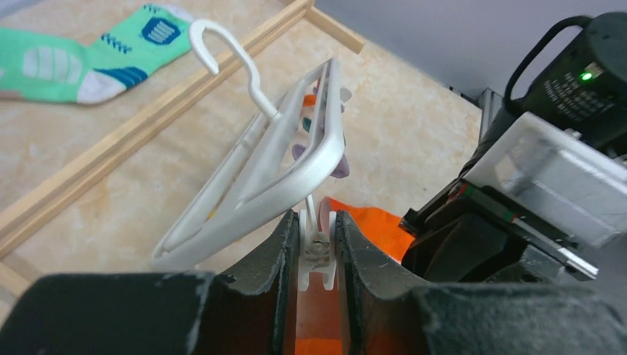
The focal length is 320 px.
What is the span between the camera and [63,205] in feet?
1.060

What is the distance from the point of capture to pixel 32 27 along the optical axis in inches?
16.48

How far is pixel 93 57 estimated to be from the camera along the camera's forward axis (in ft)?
1.364

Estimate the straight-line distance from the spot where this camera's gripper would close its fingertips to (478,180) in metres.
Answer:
0.091

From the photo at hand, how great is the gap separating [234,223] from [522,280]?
14.4 centimetres

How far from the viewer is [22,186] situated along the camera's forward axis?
326mm

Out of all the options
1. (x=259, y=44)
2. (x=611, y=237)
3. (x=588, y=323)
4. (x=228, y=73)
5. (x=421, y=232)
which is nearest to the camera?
(x=588, y=323)

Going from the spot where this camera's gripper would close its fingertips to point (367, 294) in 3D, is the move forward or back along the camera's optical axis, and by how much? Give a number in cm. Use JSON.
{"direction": "back", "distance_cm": 8.2}

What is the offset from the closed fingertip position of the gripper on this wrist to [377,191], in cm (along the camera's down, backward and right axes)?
(0.2, -33.0, 8.8)

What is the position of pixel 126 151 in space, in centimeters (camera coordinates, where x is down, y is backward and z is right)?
(-3.0, -36.5, -22.2)

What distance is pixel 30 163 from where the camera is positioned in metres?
0.338

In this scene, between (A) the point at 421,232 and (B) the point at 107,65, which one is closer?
(A) the point at 421,232

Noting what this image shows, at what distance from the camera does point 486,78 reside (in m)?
0.717

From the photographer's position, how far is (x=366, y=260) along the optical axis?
8.8 centimetres

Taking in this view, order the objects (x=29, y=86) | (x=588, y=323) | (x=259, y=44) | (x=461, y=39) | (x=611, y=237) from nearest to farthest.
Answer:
(x=588, y=323), (x=611, y=237), (x=29, y=86), (x=259, y=44), (x=461, y=39)

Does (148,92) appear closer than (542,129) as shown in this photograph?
No

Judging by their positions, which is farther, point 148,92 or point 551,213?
point 148,92

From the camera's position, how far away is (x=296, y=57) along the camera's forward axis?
562mm

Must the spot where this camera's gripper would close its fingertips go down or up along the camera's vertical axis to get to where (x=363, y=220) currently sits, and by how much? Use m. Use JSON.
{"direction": "down", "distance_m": 0.038}

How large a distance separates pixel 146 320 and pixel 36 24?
1.881 ft

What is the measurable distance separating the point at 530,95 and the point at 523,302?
0.667 ft

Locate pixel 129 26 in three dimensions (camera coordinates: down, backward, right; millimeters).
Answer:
(-219, -457, -274)

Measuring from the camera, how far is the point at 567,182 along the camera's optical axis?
0.112m

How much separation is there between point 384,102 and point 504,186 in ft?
1.590

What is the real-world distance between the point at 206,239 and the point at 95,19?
1.591 feet

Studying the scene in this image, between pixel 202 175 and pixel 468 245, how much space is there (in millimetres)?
324

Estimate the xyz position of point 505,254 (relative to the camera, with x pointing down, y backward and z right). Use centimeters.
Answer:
(4.0, -16.4, 9.6)
